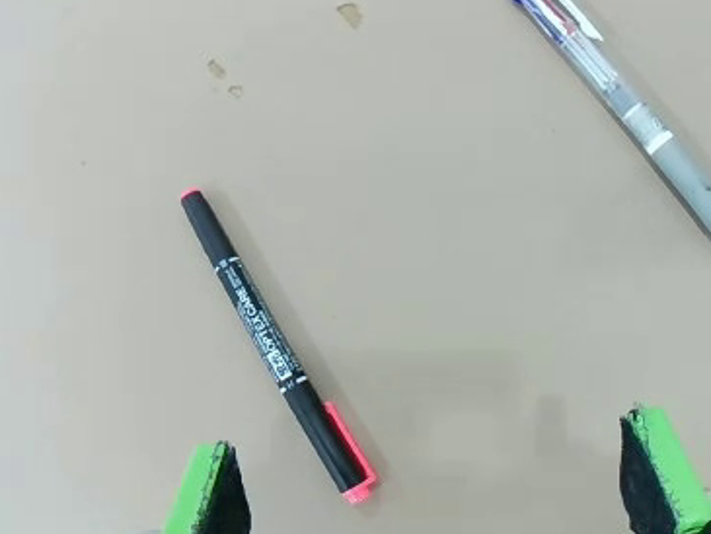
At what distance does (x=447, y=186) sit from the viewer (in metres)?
0.251

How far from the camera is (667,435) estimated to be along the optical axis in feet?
0.411

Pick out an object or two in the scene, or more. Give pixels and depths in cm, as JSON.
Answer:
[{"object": "silver-white click pen", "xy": [632, 114], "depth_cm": 23.0}]

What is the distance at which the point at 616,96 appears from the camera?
0.232 m

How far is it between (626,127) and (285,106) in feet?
0.421

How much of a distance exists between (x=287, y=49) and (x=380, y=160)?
0.061m

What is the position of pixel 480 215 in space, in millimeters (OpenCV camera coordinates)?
(44, -18, 247)

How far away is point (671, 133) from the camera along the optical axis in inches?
9.16

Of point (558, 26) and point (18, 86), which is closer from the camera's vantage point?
point (558, 26)

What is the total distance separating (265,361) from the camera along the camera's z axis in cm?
25.4

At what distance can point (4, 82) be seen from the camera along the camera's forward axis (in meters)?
0.304

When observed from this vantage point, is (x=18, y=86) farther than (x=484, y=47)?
Yes

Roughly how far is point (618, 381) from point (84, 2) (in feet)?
0.914

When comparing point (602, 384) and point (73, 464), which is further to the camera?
point (73, 464)

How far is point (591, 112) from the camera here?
0.788ft

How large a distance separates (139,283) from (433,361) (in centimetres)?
12.1

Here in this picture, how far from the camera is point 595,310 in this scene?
0.235 m

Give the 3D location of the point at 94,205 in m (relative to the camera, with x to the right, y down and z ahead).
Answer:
(-0.111, -0.025, 0.285)
